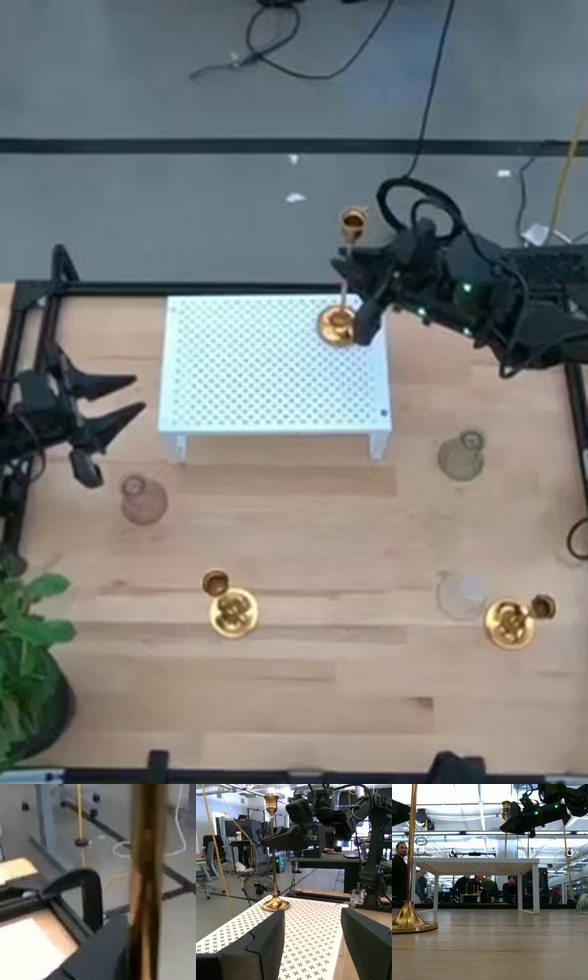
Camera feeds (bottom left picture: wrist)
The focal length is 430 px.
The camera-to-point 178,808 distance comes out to 10.7 ft.
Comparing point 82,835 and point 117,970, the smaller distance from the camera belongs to point 117,970.
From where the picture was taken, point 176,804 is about 10.9 ft away.
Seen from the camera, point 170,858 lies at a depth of 8.6 ft.
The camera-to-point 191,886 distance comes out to 7.7 ft.
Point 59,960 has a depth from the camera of 1.8 ft.
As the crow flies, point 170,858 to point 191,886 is 1.2 ft.
